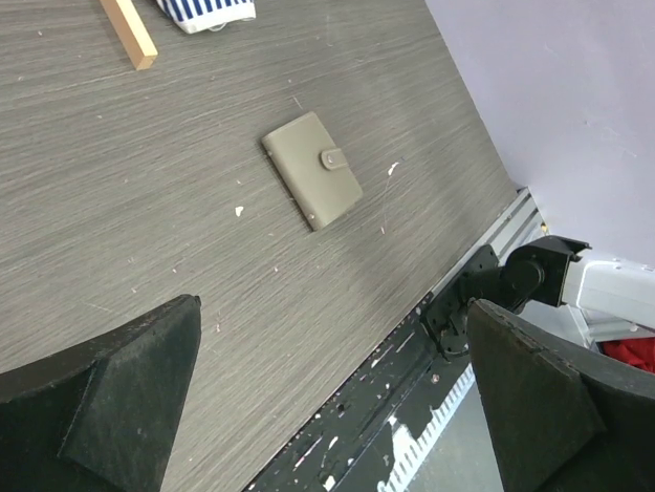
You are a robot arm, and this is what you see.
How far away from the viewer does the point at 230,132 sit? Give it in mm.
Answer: 424 millimetres, roughly.
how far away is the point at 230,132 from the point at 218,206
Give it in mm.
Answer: Somewhere around 76 millimetres.
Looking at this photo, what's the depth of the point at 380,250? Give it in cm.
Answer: 51.7 centimetres or so.
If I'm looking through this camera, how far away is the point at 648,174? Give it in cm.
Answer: It's 67.1 centimetres away.
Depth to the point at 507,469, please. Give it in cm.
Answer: Looks like 11.0 centimetres.
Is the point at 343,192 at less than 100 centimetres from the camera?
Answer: Yes.
